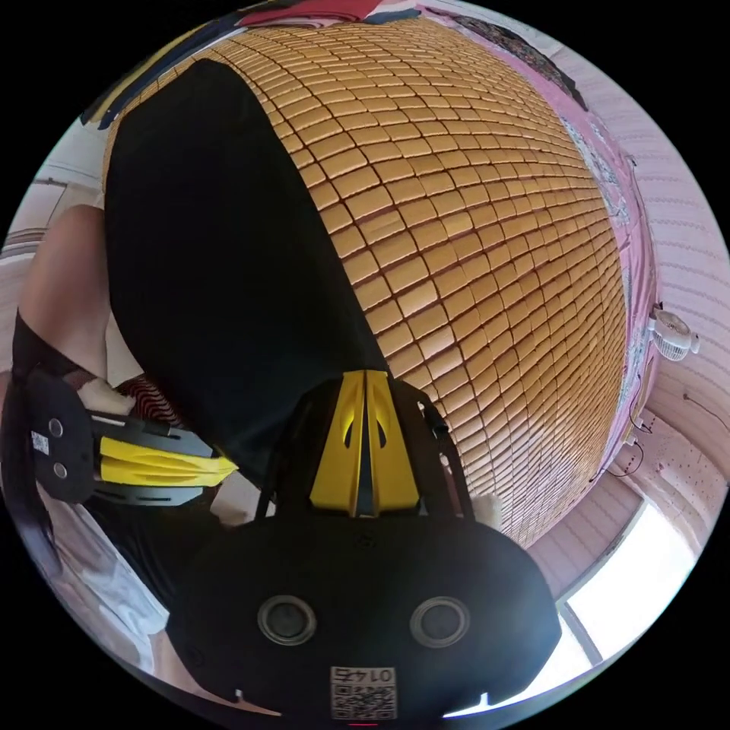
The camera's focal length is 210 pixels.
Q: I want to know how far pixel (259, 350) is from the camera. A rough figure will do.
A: 18 centimetres
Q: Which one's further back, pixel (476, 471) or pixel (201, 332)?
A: pixel (476, 471)
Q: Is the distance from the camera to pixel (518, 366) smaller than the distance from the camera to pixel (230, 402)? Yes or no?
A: no
